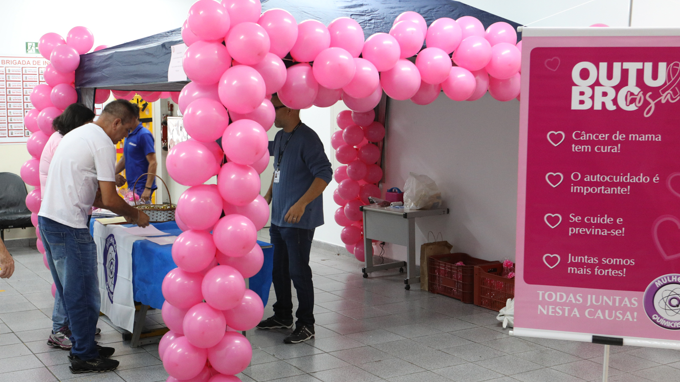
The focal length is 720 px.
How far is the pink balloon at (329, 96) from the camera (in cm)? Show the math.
Edges: (317, 94), (341, 98)
Real size ≈ 13.8 cm
Size in the image = √((341 − 317)² + (98 − 94)²) = 24 px
Depth = focal length × real size ÷ size in the image = 720 × 13.8 ÷ 24 = 414.0 cm
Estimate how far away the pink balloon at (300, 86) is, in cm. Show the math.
Edges: (298, 63), (298, 109)
Real size ≈ 24.9 cm
Size in the image = 109 − 63 = 46 px
Depth = focal length × real size ÷ size in the image = 720 × 24.9 ÷ 46 = 389.7 cm
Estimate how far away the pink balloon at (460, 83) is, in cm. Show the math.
Edges: (468, 70), (450, 98)
Real size ≈ 20.4 cm
Size in the image = √((468 − 450)² + (98 − 70)²) = 33 px
Depth = focal length × real size ÷ size in the image = 720 × 20.4 ÷ 33 = 445.1 cm
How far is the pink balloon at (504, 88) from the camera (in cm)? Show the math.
Edges: (488, 87), (520, 87)
Real size ≈ 20.2 cm
Size in the image = 520 − 488 = 32 px
Depth = focal length × real size ÷ size in the image = 720 × 20.2 ÷ 32 = 454.5 cm
